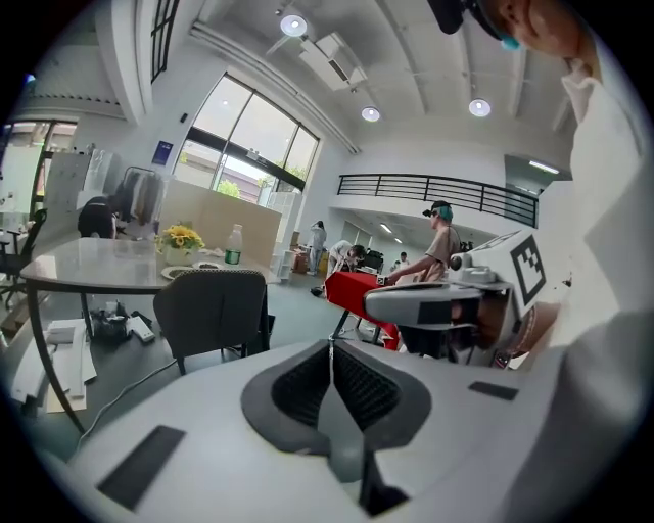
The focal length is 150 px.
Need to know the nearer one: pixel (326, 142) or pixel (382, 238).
pixel (326, 142)

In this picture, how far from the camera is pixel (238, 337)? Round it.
2ft

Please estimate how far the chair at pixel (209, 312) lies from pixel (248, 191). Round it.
14ft

